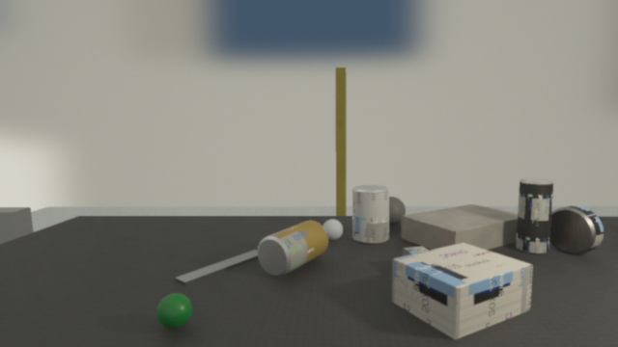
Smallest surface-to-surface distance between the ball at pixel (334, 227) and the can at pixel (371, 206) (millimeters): 20
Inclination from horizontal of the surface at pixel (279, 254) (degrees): 90
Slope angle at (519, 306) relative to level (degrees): 90
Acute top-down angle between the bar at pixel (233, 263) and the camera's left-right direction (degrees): 51
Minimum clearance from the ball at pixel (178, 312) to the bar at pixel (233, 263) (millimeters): 100
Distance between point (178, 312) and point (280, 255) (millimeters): 185
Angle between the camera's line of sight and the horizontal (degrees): 7
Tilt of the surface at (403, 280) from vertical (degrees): 0
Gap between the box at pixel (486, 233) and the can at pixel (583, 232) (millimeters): 43
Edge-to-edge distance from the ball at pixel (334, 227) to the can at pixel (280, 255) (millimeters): 77
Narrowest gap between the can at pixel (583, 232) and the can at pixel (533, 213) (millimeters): 8
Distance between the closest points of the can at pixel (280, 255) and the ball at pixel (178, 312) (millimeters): 157
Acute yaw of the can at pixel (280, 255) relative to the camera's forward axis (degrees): 33
